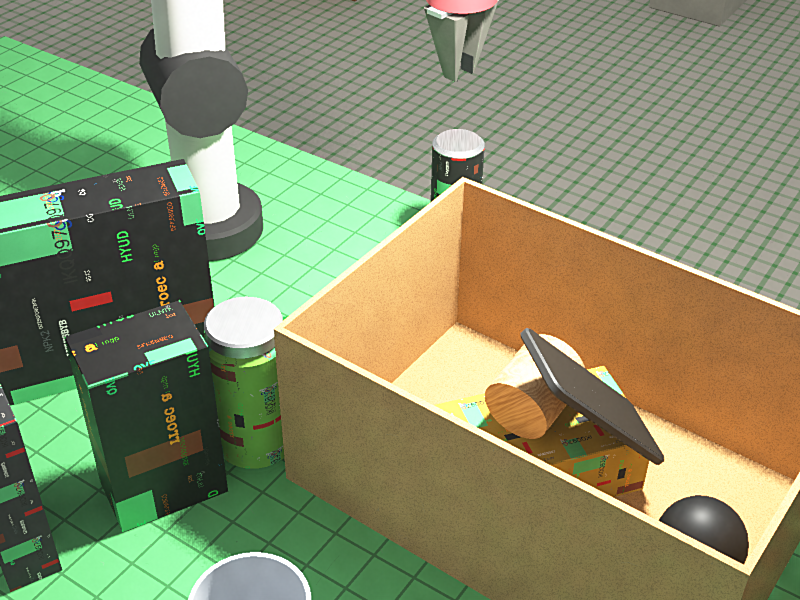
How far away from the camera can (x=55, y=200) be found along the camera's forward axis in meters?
0.94

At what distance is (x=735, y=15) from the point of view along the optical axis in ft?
10.64

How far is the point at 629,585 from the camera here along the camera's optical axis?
2.430 feet

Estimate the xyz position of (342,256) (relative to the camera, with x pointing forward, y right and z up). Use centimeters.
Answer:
(118.7, -6.2, 4.7)

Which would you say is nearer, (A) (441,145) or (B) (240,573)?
(B) (240,573)

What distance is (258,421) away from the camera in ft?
2.99

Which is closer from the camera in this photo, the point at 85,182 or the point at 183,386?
the point at 183,386

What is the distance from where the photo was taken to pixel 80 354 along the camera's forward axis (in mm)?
819

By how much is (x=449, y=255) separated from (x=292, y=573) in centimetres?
37.6

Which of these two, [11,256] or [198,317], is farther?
[198,317]

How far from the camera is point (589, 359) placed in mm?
1016

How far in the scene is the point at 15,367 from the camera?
3.233 ft

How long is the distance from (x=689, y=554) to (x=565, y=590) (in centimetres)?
12.6

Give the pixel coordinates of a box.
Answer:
[150, 413]

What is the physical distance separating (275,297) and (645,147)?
5.717 feet

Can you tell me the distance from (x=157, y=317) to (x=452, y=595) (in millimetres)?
314

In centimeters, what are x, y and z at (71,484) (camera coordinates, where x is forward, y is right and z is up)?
(93.8, -27.9, -15.7)

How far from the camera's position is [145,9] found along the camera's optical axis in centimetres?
324.3

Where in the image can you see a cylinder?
(525, 394)
